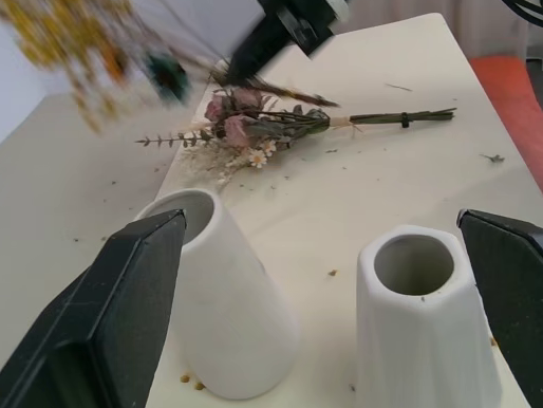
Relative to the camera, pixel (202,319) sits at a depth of 23 centimetres.
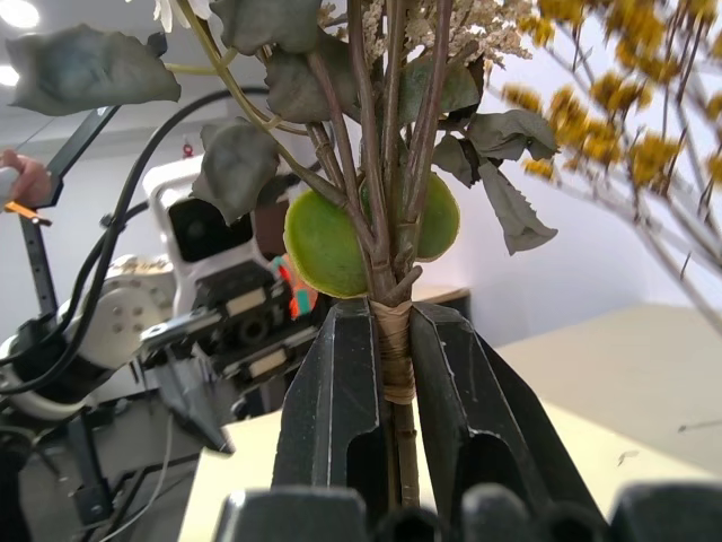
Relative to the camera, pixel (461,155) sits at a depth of 12 centimetres.
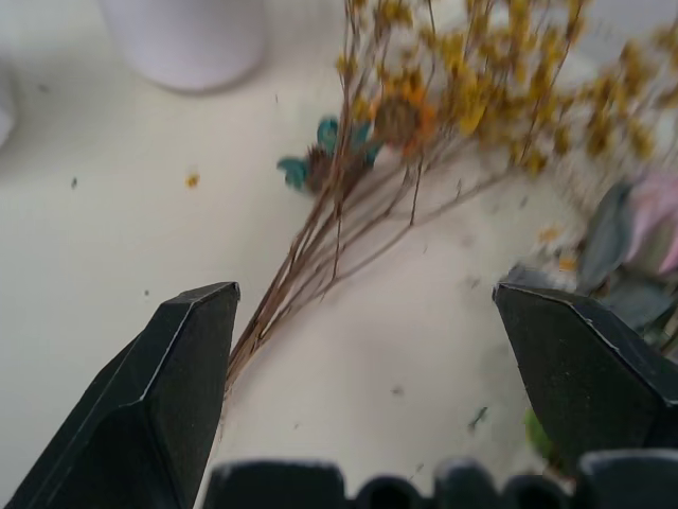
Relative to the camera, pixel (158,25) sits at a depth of 20 centimetres.
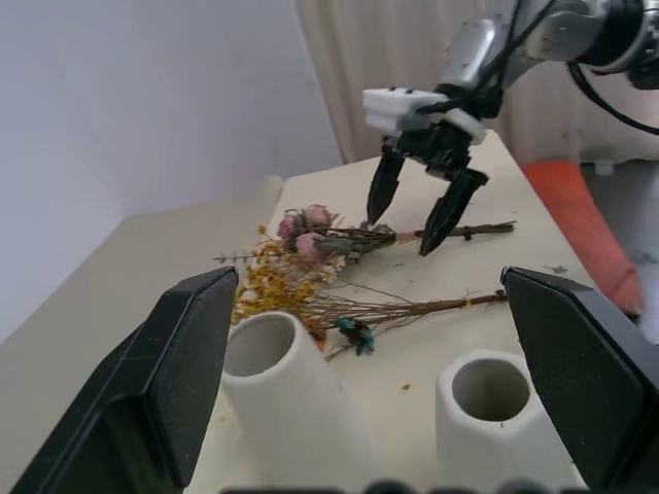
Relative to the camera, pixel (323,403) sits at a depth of 25 centimetres.
